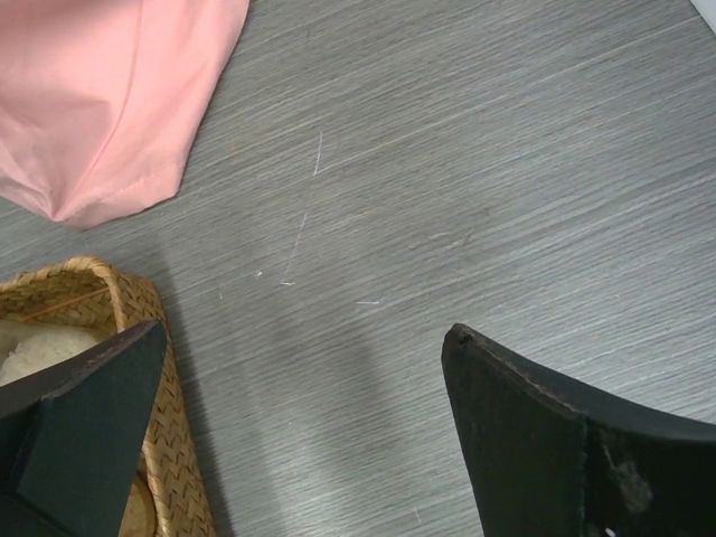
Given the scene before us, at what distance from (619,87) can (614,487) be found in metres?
0.286

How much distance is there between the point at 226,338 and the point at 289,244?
6.6cm

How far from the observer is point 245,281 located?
280 mm

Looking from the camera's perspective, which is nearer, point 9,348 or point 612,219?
point 9,348

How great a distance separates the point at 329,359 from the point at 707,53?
27.7 cm

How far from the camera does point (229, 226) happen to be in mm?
287

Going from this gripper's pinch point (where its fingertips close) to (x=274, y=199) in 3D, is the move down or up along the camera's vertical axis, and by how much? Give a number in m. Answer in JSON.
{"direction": "up", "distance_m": 0.061}

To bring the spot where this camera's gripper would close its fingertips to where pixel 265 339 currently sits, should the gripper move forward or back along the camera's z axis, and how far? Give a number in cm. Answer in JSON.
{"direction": "forward", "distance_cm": 12.6}

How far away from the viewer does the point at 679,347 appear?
26.8cm

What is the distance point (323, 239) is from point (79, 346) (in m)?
0.145

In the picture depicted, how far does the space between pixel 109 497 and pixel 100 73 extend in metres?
0.285

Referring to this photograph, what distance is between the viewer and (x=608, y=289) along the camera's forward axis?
0.274 metres

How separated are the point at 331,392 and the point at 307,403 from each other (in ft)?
0.049

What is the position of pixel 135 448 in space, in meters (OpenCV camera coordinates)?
(-0.058, 0.047, 0.120)

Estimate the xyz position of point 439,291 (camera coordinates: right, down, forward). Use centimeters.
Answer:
(4.4, 1.3, 27.6)

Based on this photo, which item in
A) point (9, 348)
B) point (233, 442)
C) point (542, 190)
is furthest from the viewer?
point (542, 190)

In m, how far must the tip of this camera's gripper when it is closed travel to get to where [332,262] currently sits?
0.135

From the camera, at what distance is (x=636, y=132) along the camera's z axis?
289 mm

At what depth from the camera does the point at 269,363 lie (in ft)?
0.890

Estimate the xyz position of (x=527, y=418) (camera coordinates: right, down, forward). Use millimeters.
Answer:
(32, 29, 95)

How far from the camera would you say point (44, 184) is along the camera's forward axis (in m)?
0.259

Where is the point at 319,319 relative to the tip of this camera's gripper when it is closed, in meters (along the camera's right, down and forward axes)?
(-0.004, 0.009, 0.127)

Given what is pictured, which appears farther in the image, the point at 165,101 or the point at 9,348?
the point at 165,101

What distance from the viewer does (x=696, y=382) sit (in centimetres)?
26.4

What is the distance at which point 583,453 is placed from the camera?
77mm

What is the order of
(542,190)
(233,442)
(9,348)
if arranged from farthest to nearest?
(542,190) > (233,442) > (9,348)

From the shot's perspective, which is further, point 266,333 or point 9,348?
point 266,333
